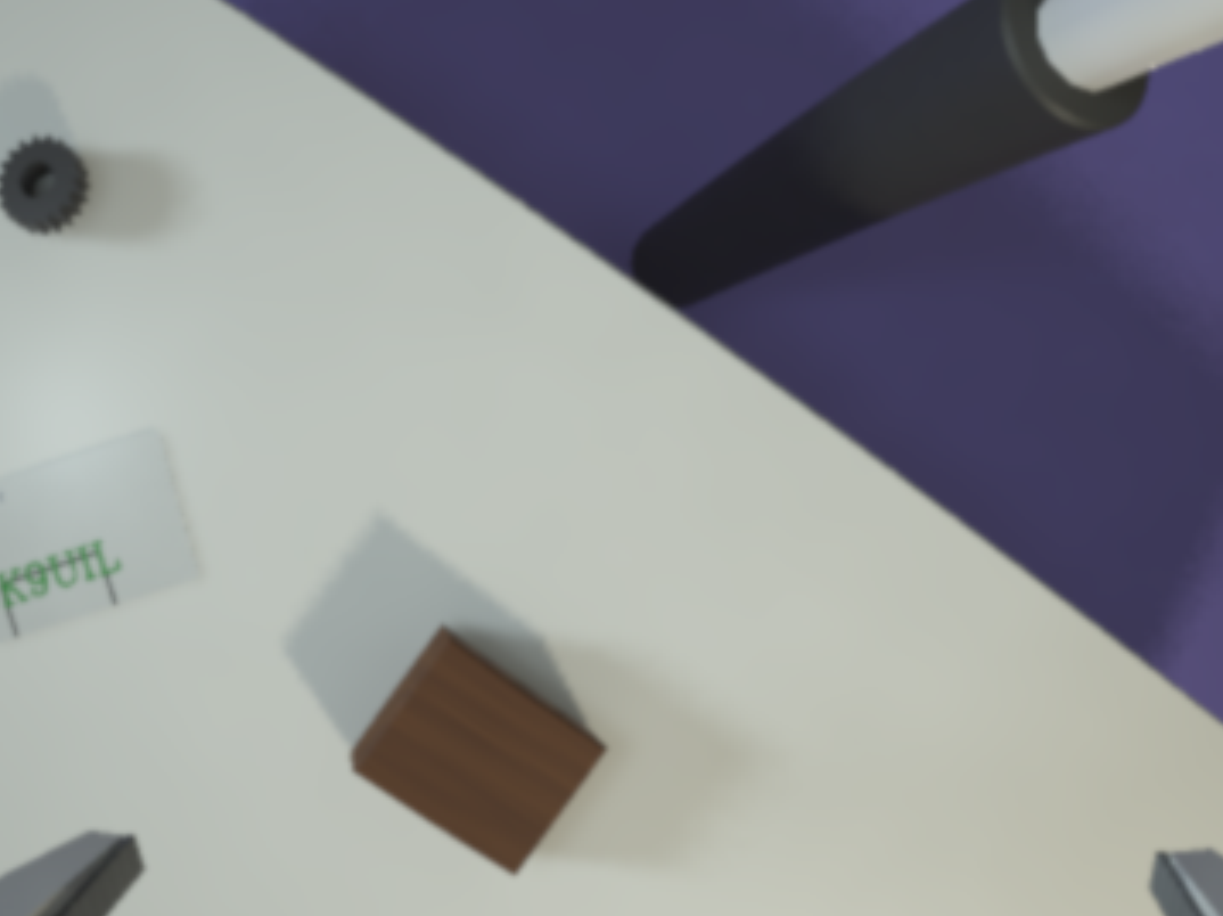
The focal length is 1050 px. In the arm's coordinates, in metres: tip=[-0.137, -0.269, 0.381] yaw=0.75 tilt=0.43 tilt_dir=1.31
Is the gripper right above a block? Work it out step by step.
Block: pixel (476, 753)
Spot straight below the gripper: (424, 581)
Error right in the picture ≈ 0.014 m
Error up in the picture ≈ -0.057 m
Picture right, in the arm's axes = (cos(yaw), sin(yaw)) = (cos(0.75), sin(0.75)) = (0.732, 0.682)
Picture up, in the arm's axes = (-sin(yaw), cos(yaw)) = (-0.682, 0.732)
Move = error right × picture right + error up × picture up = 0.014 × (0.732, 0.682) + (-0.057) × (-0.682, 0.732) = (0.049, -0.032) m
Target = tip + move = (-0.137, -0.269) + (0.049, -0.032) = (-0.088, -0.301) m
Length of the move = √(0.049² + (-0.032)²) = 0.059 m
Lined up (within 0.02 m)? 0.059 ≥ 0.02, so no
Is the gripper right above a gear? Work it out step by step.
Gear: pixel (32, 172)
Spot straight below the gripper: (424, 581)
Error right in the picture ≈ -0.147 m
Error up in the picture ≈ 0.146 m
Picture right, in the arm's axes = (cos(yaw), sin(yaw)) = (cos(0.75), sin(0.75)) = (0.732, 0.682)
Picture up, in the arm's axes = (-sin(yaw), cos(yaw)) = (-0.682, 0.732)
Move = error right × picture right + error up × picture up = -0.147 × (0.732, 0.682) + 0.146 × (-0.682, 0.732) = (-0.207, 0.007) m
Target = tip + move = (-0.137, -0.269) + (-0.207, 0.007) = (-0.344, -0.262) m
Length of the move = √((-0.207)² + 0.007²) = 0.207 m
Lined up (within 0.02 m)? 0.207 ≥ 0.02, so no
